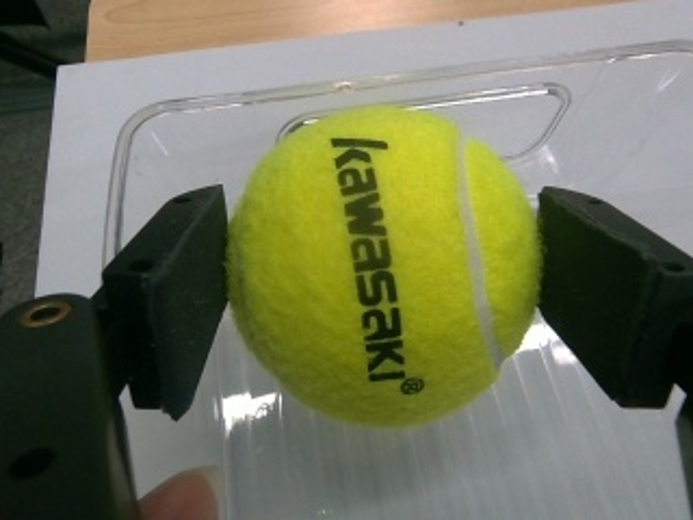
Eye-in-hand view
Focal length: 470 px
What's the distance to the yellow tennis ball @ <384, 265> from the camera position? Reply in plain English. Answer: 0.068 m or so.
depth check: the spot at <20, 22> vs the spot at <492, 198>, which is farther
Reply in plain English. Answer: The spot at <20, 22> is the farther one.
Tell me the distance from the camera to the spot at <63, 59>. Reply in plain English. Answer: Approximately 1.089 m.
Depth to the spot at <548, 46>, please. Reply in plain English. Answer: I'd say 0.236 m.
